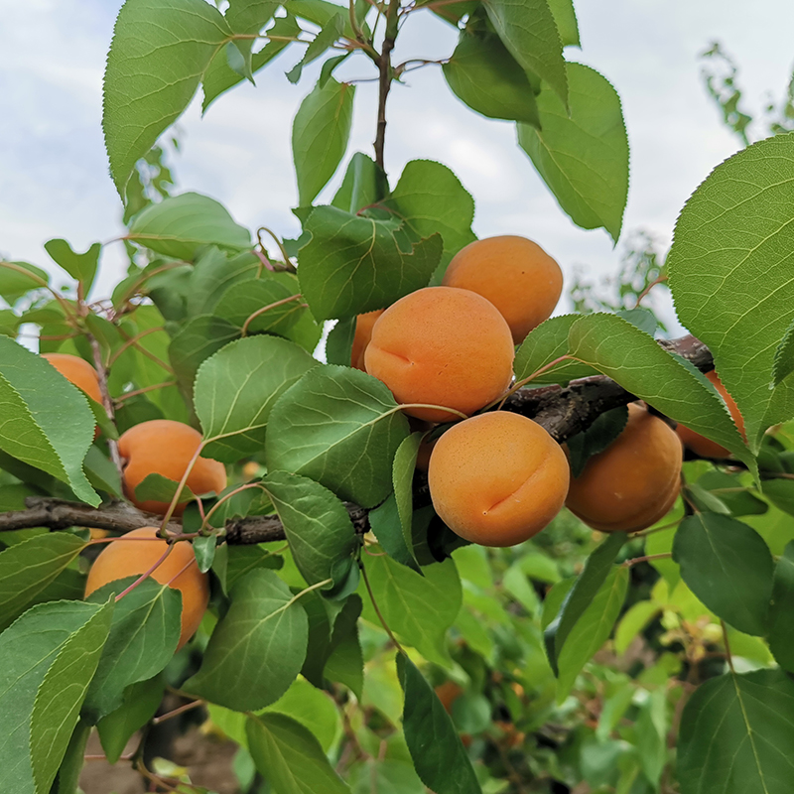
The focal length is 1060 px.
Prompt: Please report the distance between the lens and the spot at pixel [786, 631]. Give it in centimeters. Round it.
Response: 39 centimeters

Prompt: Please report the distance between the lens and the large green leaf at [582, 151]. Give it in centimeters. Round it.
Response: 43 centimeters

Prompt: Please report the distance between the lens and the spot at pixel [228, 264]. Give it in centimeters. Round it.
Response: 48 centimeters

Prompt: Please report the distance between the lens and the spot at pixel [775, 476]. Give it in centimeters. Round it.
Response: 42 centimeters

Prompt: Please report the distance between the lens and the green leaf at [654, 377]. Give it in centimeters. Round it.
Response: 30 centimeters

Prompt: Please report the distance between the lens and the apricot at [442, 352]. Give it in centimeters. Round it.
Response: 34 centimeters

